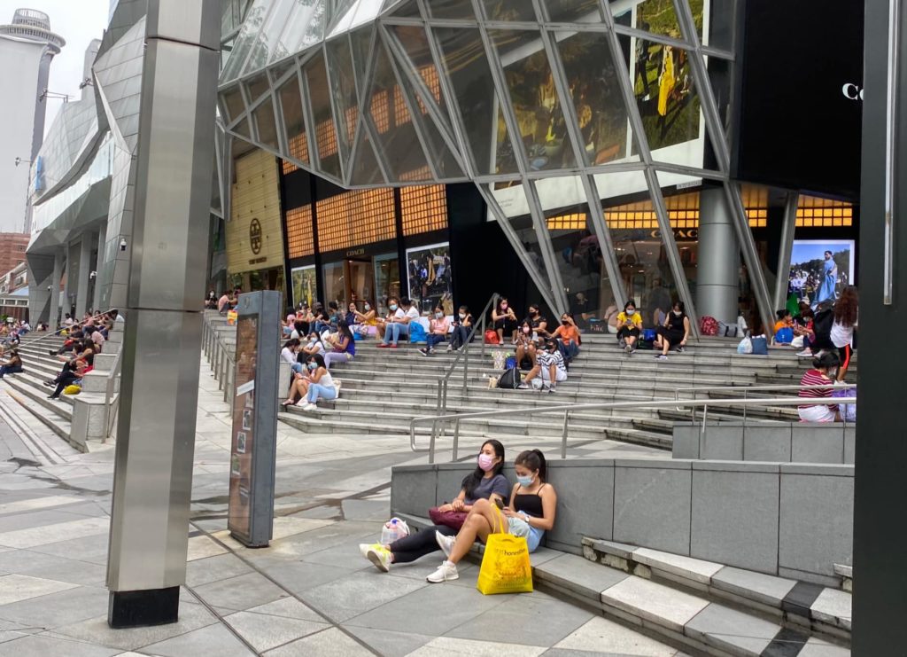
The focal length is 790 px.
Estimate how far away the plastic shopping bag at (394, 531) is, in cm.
653.1
